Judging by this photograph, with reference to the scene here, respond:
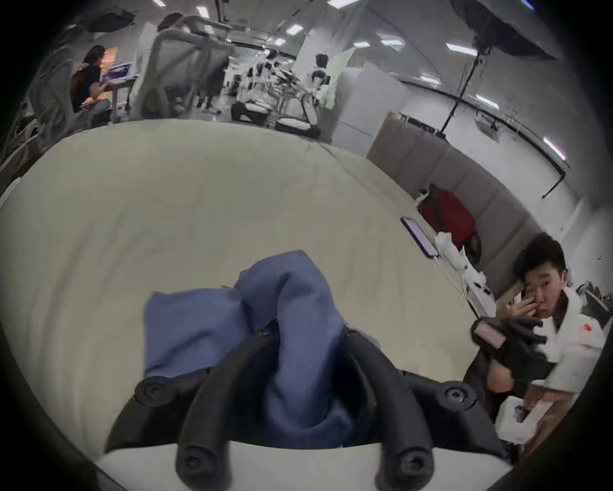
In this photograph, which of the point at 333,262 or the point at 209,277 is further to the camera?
the point at 333,262

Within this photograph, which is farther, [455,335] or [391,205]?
[391,205]

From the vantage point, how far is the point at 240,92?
2457 mm

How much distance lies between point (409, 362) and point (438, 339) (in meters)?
0.10

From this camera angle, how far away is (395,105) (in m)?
2.23

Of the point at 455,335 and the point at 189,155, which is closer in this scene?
the point at 455,335

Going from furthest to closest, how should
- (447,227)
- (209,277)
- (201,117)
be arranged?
(201,117), (447,227), (209,277)

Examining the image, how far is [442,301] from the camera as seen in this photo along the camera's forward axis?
1.000 ft

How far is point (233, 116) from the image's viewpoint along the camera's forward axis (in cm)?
252.0

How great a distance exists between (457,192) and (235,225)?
857 mm

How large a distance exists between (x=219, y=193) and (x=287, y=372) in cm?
29.1

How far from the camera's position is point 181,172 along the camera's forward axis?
28.3cm

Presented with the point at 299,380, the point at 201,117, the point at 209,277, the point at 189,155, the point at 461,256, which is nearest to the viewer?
the point at 299,380

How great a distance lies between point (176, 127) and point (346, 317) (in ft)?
2.57

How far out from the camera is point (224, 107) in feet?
9.73

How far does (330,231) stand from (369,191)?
0.33 metres

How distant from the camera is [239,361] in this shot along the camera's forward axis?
6.3 centimetres

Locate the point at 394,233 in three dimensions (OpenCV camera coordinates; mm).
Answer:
(219, -32, 420)

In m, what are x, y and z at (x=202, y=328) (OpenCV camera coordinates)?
(-0.085, 0.068, 0.124)

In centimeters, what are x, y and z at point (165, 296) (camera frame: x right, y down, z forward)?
(-13.6, 4.8, 13.5)

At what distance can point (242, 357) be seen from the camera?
0.217 feet

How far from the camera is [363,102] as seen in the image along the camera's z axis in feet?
7.24

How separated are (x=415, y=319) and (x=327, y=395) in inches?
9.39
